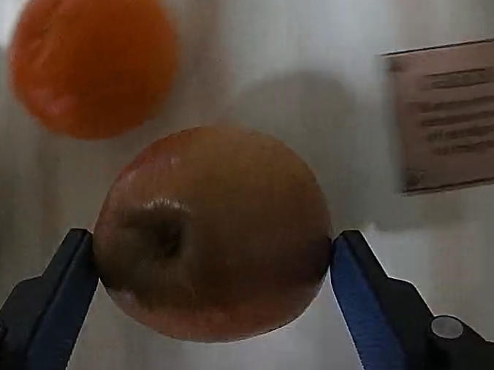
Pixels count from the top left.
For a time-of-flight sensor at the lens, would the apple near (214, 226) or the orange near (92, 49) return its echo later? Answer the orange near (92, 49) or the apple.
the orange
If the apple were stacked directly on top of the orange near (92, 49), which way would the apple have to shift sideways in the image: left or right?
left
Making a two-panel strip of the orange near (92, 49) and the apple arranged as they are in the photo, which panel goes on the right, the orange near (92, 49) or the apple?
the apple
If the two objects were actually the same size, which would look smaller in the image, the orange near (92, 49) or the apple?
the orange
